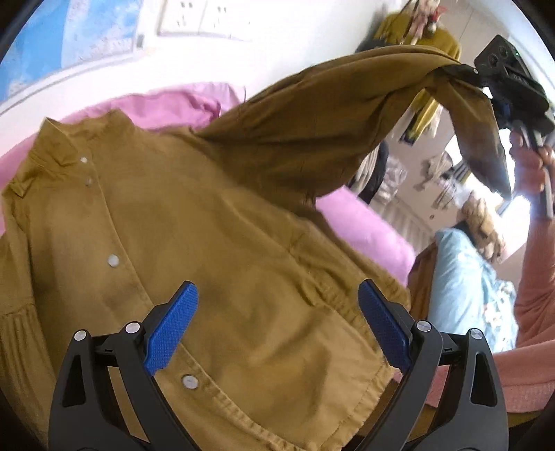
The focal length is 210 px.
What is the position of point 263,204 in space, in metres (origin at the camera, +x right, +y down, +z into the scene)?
(-0.016, -0.022, 0.228)

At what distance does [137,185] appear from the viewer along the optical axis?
0.652 ft

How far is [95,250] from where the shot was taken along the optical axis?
0.140 meters

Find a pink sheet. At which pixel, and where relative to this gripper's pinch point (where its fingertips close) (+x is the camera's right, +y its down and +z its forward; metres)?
(364, 222), offset (0.143, -0.040, 0.202)

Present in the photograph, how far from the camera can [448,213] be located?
1.406 m

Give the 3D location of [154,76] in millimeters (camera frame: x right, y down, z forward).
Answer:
(-214, -258, 258)

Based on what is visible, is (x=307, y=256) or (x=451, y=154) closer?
(x=307, y=256)

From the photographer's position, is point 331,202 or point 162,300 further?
point 331,202

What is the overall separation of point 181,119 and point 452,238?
3.346 feet

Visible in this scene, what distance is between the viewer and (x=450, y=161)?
1.217 metres

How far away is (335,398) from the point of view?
0.126 metres

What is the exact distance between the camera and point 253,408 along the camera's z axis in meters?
0.112

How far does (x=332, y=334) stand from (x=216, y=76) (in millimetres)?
492

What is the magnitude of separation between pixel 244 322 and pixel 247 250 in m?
0.065

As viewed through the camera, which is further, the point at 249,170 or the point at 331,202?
the point at 331,202

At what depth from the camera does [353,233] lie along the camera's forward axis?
0.319 m

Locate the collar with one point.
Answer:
(66, 146)

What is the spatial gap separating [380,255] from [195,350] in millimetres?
285

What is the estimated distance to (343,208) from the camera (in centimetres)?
33.8
